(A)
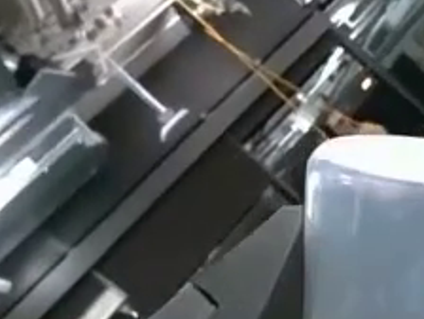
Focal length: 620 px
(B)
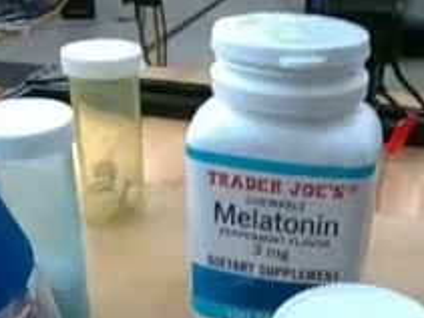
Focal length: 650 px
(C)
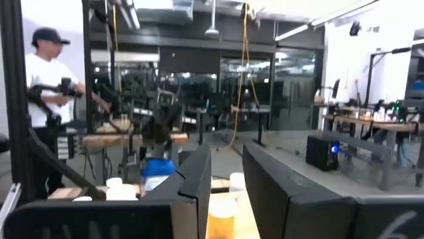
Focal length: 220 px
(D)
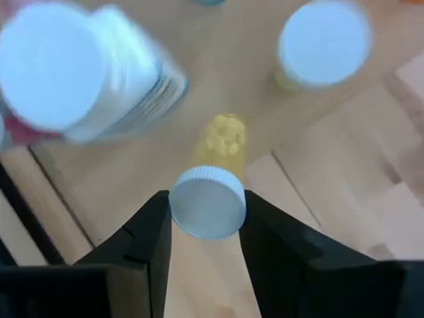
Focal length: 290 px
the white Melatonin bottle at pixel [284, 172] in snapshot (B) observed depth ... 0.16 metres.
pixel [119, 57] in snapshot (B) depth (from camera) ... 0.22 metres.
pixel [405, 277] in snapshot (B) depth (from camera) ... 0.21 metres.
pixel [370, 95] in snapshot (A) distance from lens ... 4.73 metres.
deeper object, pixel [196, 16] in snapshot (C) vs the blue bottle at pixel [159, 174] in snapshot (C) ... Pixel [196, 16] in snapshot (C).
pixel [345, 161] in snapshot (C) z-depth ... 3.40 metres.
